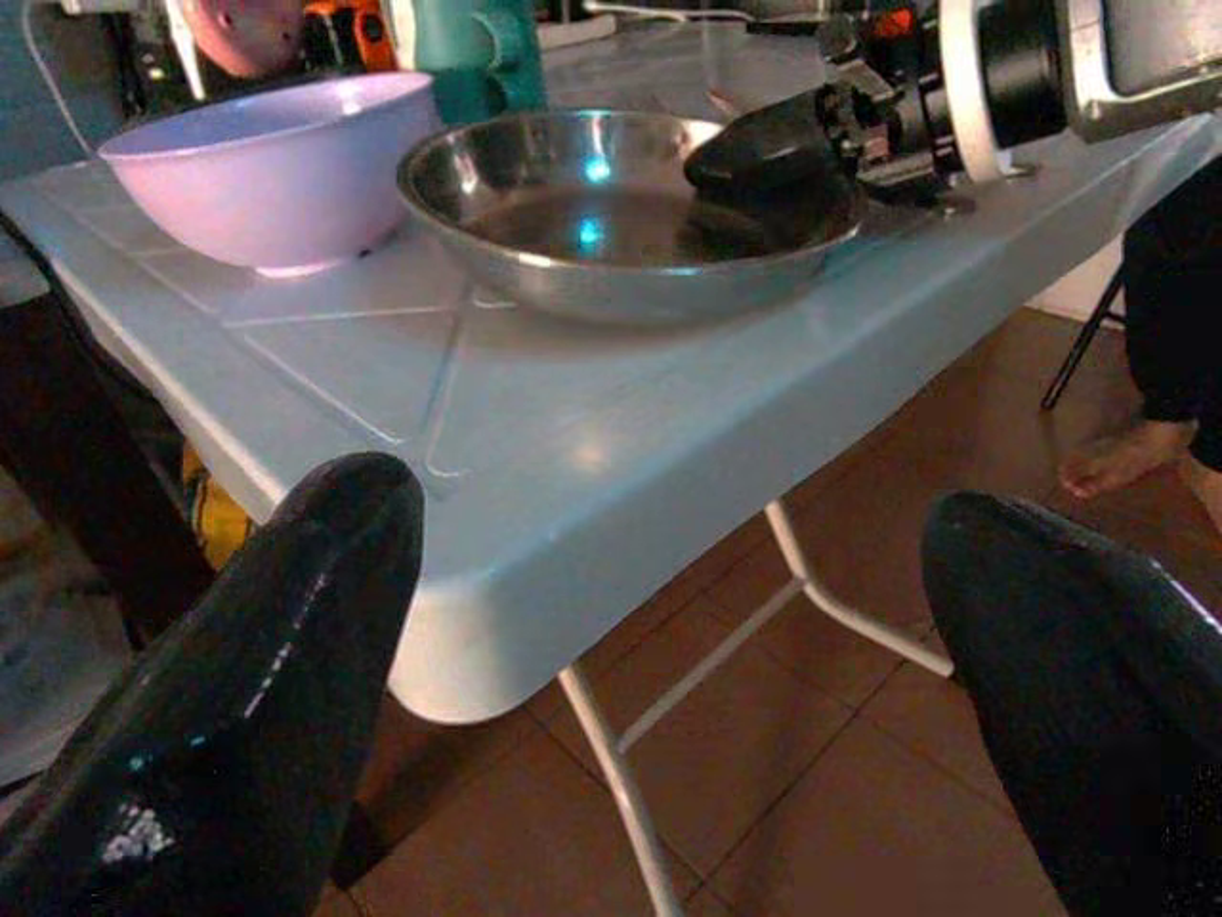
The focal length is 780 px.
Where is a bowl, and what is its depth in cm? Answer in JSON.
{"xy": [569, 211], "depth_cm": 33.5}
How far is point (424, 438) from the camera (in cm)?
22.0
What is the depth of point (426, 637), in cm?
18.2
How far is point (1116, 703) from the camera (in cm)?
6.5
